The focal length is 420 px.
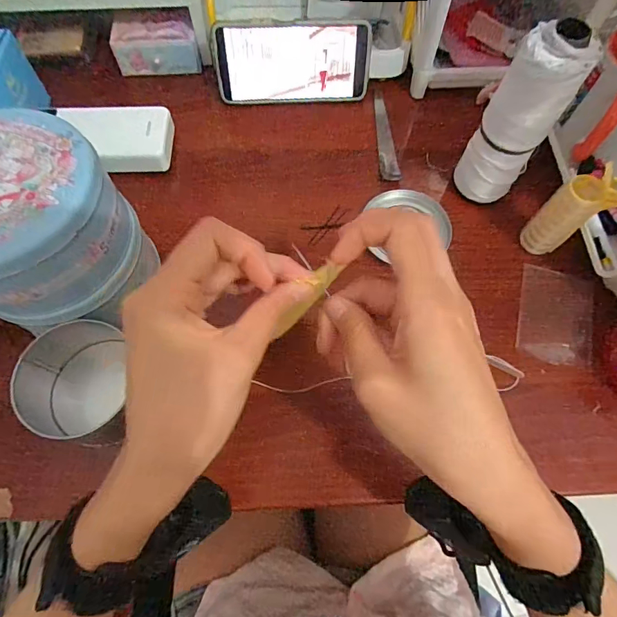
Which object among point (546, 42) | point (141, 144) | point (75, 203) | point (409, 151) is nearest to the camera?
point (75, 203)

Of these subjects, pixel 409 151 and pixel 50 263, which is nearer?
pixel 50 263

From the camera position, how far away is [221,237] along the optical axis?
188 mm

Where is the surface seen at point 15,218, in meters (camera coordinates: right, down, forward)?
(-0.181, -0.055, 0.257)

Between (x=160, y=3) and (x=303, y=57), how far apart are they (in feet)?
0.555

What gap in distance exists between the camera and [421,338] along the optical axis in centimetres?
17.6

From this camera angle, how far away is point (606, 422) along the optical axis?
0.358m

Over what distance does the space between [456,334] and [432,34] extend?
39.9 centimetres

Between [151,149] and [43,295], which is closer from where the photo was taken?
[43,295]

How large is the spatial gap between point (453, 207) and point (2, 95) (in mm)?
457

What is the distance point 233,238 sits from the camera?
0.192 m

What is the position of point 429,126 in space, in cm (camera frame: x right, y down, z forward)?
(13.8, -20.7, 47.1)

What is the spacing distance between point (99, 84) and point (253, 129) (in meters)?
0.193

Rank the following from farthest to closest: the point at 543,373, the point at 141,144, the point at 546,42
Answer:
1. the point at 141,144
2. the point at 543,373
3. the point at 546,42

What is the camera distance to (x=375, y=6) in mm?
518

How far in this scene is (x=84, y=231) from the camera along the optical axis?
0.274 metres

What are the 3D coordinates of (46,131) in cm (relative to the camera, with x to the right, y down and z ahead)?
(-18.0, -12.2, 28.6)

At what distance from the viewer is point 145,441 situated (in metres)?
0.190

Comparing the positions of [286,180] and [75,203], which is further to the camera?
[286,180]

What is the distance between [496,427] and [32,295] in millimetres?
294

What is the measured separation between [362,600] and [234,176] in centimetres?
48.2

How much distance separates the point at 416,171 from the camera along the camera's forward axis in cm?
45.6

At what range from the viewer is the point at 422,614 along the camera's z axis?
43.1 centimetres
